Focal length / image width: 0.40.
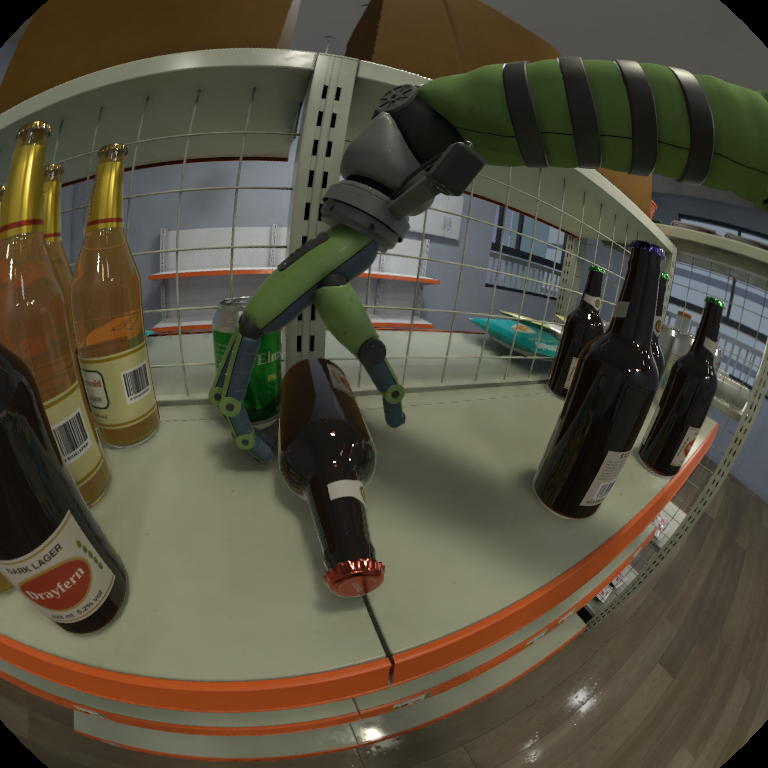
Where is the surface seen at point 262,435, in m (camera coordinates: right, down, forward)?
(-0.101, 0.043, 0.239)

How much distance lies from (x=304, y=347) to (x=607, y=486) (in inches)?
11.73

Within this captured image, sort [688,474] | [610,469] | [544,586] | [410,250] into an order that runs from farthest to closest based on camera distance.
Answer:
[410,250] → [688,474] → [610,469] → [544,586]

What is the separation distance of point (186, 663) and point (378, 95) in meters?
0.48

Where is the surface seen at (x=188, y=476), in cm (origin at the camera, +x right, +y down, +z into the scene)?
(-15.8, 7.5, 20.7)

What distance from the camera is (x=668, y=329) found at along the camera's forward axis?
45.4 cm

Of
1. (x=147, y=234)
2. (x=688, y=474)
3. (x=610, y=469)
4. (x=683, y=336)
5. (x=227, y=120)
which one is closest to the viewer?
(x=610, y=469)

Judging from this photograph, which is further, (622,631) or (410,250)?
(410,250)

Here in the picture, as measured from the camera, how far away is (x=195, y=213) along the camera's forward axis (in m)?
1.92

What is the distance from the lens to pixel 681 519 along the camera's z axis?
67.8 cm

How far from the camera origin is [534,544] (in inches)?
7.26

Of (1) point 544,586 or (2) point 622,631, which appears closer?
(1) point 544,586

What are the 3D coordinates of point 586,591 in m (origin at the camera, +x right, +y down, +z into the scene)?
(0.416, 0.426, 0.433)

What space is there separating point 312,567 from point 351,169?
0.25 metres

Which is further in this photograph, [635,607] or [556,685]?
[635,607]

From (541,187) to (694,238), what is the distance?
20.07 inches

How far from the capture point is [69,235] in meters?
1.44

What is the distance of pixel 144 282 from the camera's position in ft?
6.47

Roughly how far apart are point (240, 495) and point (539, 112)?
1.035 feet

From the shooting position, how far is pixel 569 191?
0.41 metres

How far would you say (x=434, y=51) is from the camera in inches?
7.99

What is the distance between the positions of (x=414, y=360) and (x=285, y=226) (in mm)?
2323

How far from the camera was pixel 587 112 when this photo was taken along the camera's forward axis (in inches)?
3.51
